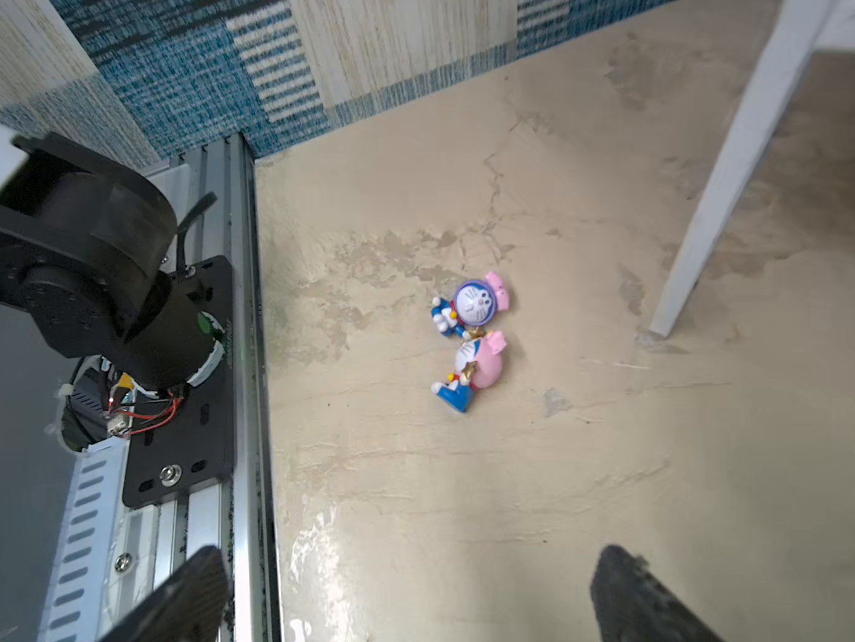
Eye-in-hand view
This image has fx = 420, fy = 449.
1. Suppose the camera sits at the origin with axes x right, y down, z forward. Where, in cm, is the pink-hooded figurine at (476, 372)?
(3.8, 1.9, 24.1)
